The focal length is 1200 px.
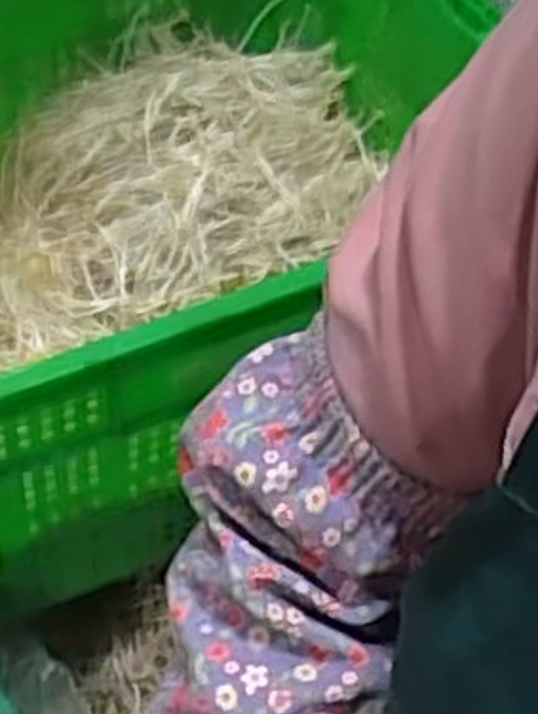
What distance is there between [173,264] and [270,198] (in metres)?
0.099

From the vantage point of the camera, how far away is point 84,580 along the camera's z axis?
34.99 inches

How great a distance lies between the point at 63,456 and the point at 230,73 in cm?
42.1

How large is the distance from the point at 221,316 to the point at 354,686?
32.3 cm

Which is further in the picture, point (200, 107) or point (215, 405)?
point (200, 107)

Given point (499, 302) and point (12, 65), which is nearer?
point (499, 302)

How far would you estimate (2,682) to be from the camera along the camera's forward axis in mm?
859

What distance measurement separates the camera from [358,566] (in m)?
0.396

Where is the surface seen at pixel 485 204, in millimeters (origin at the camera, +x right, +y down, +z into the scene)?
(53, -37, 308)

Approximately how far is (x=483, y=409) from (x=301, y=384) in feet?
0.288

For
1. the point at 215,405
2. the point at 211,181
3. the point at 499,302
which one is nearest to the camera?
the point at 499,302

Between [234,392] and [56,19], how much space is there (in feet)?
2.085

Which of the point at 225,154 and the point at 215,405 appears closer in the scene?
the point at 215,405

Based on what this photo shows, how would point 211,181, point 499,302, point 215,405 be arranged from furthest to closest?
point 211,181
point 215,405
point 499,302

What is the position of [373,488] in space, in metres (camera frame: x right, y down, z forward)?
(0.032, 0.042, 0.385)

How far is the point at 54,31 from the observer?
0.971 meters

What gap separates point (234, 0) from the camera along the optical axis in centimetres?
102.7

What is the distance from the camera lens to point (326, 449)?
0.390m

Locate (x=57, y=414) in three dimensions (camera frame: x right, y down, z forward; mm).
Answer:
(-124, 34, 699)

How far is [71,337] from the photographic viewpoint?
0.927 m

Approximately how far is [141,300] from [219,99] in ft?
0.600

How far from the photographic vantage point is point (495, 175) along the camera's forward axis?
0.306 metres

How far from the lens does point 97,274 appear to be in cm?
96.3
